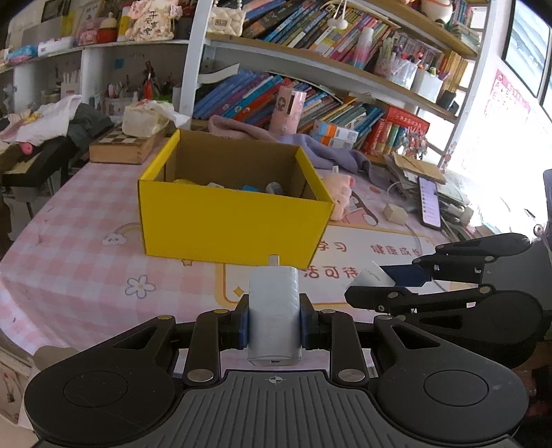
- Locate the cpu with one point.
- I can't find the cpu in this picture.
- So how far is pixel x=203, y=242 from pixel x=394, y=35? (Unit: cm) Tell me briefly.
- roughly 89.0 centimeters
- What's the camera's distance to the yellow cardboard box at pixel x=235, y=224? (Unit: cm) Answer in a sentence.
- It's roughly 30.6 centimeters from the lens.
